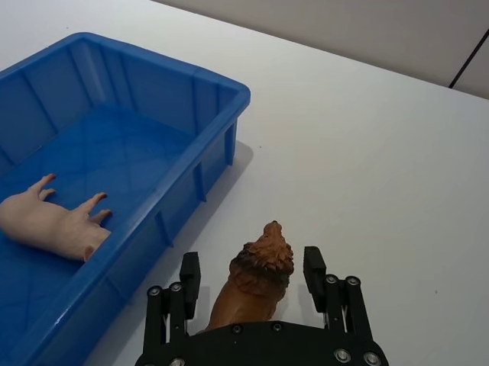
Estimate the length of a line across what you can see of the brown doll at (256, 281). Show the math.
Real size: about 3.1 cm
Opposite edges: (230, 271), (284, 292)
Apparent size = sqrt((284 - 230)^2 + (292 - 271)^2) = 58 px
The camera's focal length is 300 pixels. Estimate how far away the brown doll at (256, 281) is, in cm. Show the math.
Distance = focal length * real size / apparent size = 300 * 3.1 / 58 = 16.0 cm
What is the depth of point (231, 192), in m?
0.26
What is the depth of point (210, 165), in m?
0.23
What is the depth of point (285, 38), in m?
0.44
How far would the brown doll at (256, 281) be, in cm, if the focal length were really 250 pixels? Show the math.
Distance = focal length * real size / apparent size = 250 * 3.1 / 58 = 13.4 cm
